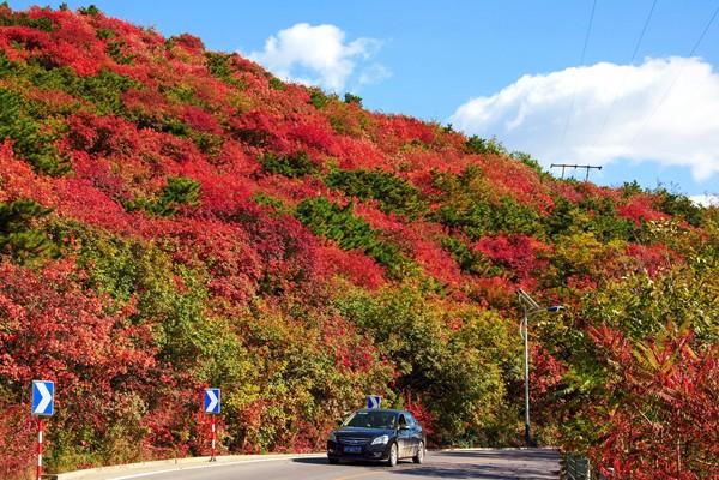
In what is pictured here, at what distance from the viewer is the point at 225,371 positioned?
2570 centimetres

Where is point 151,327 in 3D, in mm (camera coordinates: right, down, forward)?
(-5371, 2244, 23969)

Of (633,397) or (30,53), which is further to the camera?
(30,53)

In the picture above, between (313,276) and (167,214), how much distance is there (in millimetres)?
6346

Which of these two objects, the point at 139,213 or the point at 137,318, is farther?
the point at 139,213

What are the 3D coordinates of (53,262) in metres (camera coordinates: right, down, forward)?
(-7.97, 0.58, 24.16)

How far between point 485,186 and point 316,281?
3257cm

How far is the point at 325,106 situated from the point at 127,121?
26.9m

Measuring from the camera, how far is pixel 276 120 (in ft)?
199

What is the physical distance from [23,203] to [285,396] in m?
9.50

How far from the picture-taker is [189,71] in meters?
64.6

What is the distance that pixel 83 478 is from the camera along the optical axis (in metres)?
16.9

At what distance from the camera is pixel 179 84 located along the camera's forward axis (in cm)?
5938

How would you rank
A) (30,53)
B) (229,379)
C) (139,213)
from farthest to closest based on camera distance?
(30,53) → (139,213) → (229,379)

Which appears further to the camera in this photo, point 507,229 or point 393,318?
point 507,229

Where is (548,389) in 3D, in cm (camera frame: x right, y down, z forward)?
(929, 735, 4569)

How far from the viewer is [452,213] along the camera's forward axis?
60125mm

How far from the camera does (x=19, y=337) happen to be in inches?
776

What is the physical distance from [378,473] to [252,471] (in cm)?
293

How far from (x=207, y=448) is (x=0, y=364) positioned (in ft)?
23.2

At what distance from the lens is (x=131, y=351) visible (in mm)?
21375

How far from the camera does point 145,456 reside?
21.7m

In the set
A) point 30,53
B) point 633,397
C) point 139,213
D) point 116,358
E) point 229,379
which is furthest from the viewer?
point 30,53
